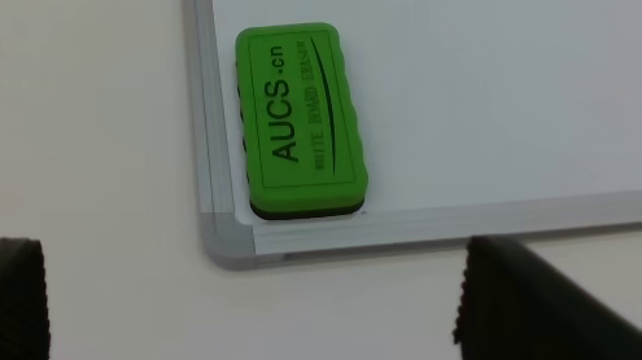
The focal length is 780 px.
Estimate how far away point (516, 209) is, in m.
0.396
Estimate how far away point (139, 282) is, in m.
0.377
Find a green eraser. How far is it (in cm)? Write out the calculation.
Pixel: (304, 123)
Endpoints: (242, 127), (356, 115)
Size in the image = √((356 - 242)² + (127 - 115)²) = 115 px
Actual size ≈ 5.9 cm
Distance from the camera = focal length × actual size / size in the image = 780 × 5.9 / 115 = 40.0 cm
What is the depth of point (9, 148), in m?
0.423
